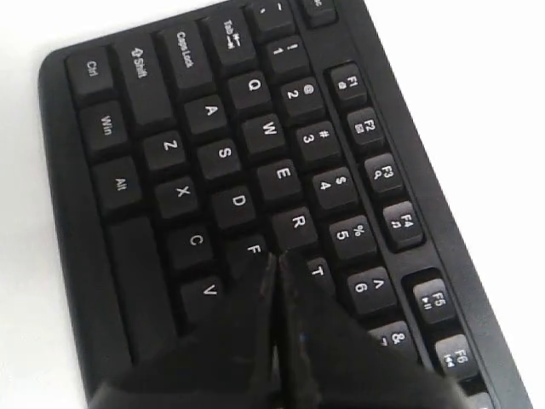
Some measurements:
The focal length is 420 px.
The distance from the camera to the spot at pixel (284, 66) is 17 centimetres.
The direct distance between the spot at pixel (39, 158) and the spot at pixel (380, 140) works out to 14 centimetres.
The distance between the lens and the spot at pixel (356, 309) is 15 centimetres.
